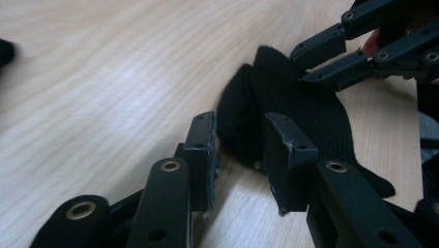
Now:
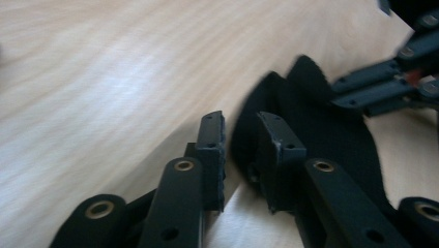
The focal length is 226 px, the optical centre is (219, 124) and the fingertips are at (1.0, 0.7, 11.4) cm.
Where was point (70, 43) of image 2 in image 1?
[74, 44]
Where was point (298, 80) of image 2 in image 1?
[267, 67]
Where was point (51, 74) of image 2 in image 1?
[59, 69]
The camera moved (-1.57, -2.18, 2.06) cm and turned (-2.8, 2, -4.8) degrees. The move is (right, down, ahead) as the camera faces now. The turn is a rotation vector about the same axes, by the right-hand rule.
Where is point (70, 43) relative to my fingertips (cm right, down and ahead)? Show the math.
Same point in image 1: (74, 44)
Lens distortion: small
With the camera's turn undone = (74, 44) rotated by (2.8, -2, 4.8) degrees = (68, 16)
Shift in y = 16 - 43 = -27 px
Pixels from centre = 16 - 124 = -108 px
Depth = (focal length * move down - pixels from centre * move ahead) / shift = (226 * (-2.18) - (-108) * 2.06) / (-27) = (-492.68 - (-222.48)) / (-27) = -270.2 / (-27) = 10.0 cm
Right of the camera = (x - centre x) * depth / focal length = (70 - 219) * 10.0 / 226 = -6.6 cm
Down from the camera = (y - centre y) * depth / focal length = (43 - 124) * 10.0 / 226 = -3.6 cm
From the fingertips = (right, down, depth) - fingertips = (-6.6, -3.6, 10.0) - (1.0, 0.7, 11.4) = (-7.6, -4.3, -1.4) cm
If I closed now, would that point be between the fingertips? no
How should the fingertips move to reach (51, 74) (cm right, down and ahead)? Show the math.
Same point in image 1: (59, 69)
Lens distortion: small
With the camera's turn undone = (59, 69) rotated by (2.8, -2, 4.8) degrees = (50, 41)
Shift in y = 41 - 74 = -33 px
Pixels from centre = 41 - 124 = -83 px
Depth = (focal length * move down - pixels from centre * move ahead) / shift = (226 * (-2.18) - (-83) * 2.06) / (-33) = (-492.68 - (-170.98)) / (-33) = -321.7 / (-33) = 9.7 cm
Right of the camera = (x - centre x) * depth / focal length = (51 - 219) * 9.7 / 226 = -7.2 cm
Down from the camera = (y - centre y) * depth / focal length = (74 - 124) * 9.7 / 226 = -2.1 cm
From the fingertips = (right, down, depth) - fingertips = (-7.2, -2.1, 9.7) - (1.0, 0.7, 11.4) = (-8.2, -2.8, -1.7) cm
If I closed now, would that point be between the fingertips? no
